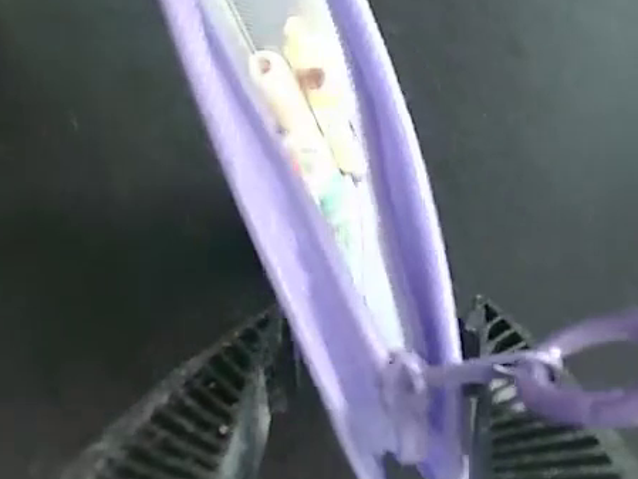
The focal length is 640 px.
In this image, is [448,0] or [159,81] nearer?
[159,81]

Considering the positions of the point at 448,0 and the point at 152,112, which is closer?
the point at 152,112

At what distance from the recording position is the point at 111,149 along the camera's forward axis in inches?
10.63

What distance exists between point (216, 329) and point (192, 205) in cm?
5.6

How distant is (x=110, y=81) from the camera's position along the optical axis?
0.892 feet

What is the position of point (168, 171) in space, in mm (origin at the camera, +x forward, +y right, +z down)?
(282, -65, -29)

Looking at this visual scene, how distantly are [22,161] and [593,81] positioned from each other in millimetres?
384

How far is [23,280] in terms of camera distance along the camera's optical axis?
24.8 centimetres

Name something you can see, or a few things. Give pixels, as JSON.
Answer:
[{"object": "open pouch", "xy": [328, 235]}]

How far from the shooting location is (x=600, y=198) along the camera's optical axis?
45.4 centimetres

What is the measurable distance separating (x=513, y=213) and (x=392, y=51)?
0.421 feet

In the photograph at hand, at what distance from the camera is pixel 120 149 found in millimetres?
272

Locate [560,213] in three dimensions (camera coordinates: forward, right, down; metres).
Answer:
(0.428, 0.162, -0.017)

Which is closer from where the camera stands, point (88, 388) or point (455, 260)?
point (88, 388)

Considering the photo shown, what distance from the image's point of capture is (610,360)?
1.446 ft

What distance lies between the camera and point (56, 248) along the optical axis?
255 millimetres

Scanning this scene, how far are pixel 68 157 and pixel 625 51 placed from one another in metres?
0.419

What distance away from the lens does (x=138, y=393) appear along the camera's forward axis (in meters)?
0.267
